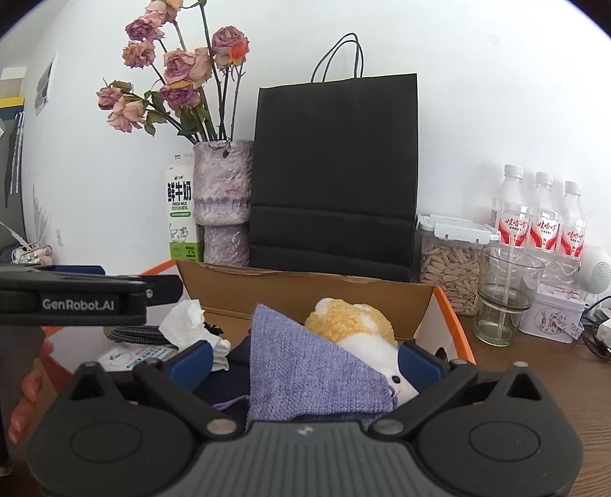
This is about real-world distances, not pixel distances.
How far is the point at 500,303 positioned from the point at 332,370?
0.239 m

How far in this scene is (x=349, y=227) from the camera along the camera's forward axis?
389 millimetres

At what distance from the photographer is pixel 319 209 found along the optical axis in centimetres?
40.1

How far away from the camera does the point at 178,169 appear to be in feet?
1.639

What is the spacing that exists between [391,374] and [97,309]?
176 mm

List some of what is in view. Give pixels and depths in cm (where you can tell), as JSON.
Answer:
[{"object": "braided cable", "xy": [137, 333]}, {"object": "purple cloth", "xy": [313, 374], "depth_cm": 15.7}, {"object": "cardboard box", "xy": [305, 290], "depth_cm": 31.8}, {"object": "plush toy", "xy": [351, 321], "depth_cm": 21.3}]

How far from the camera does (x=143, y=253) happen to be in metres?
0.773

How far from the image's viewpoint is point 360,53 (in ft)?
1.258

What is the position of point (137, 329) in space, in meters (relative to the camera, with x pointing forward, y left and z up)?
(0.212, 0.146, -0.046)

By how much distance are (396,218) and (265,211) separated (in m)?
0.201

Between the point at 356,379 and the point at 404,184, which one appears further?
the point at 404,184

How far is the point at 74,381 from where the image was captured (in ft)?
0.199

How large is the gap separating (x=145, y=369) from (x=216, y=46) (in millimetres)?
433

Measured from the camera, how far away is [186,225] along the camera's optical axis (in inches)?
20.96

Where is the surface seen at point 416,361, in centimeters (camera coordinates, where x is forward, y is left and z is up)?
(10.9, -4.6, -3.6)

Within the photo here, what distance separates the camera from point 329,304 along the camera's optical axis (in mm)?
229

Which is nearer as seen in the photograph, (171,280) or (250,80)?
(171,280)

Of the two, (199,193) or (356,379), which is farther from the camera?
(199,193)
